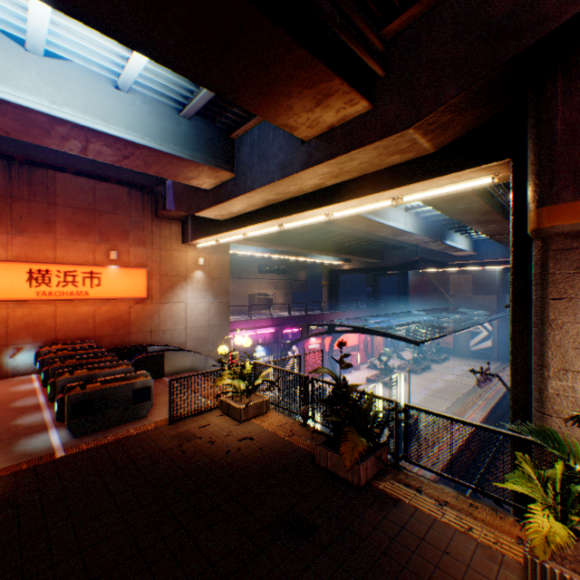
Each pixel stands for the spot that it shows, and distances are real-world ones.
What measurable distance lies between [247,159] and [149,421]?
8521 mm

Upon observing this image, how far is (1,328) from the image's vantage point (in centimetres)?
1166

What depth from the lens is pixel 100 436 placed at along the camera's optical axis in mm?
7023

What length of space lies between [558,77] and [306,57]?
412cm

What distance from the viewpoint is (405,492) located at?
5051 mm

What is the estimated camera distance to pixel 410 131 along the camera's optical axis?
601 cm

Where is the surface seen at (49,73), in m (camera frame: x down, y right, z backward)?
(-5.05, -5.63, -6.78)

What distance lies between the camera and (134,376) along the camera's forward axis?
8062mm

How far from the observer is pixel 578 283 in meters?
4.61

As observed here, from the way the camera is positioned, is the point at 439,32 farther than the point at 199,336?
No

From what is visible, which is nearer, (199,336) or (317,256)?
(199,336)

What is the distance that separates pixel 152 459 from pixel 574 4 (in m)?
10.5

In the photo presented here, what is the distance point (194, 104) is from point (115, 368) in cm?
830

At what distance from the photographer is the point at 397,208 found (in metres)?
19.2

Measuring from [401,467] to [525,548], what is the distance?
2.41 metres

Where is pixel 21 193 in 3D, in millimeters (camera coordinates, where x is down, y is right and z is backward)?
(-4017, -11184, -12070)

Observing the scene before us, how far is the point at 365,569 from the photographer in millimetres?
3678

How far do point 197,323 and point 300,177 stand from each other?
12.1 meters

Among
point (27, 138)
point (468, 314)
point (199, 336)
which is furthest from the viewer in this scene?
point (468, 314)

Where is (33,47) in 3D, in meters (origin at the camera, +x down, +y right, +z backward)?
(-5.35, -5.65, -6.39)

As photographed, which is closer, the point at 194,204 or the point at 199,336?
the point at 194,204

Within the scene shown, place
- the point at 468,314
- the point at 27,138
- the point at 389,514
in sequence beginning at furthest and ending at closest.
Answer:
the point at 468,314 > the point at 27,138 > the point at 389,514

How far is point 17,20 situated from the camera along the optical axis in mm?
6102
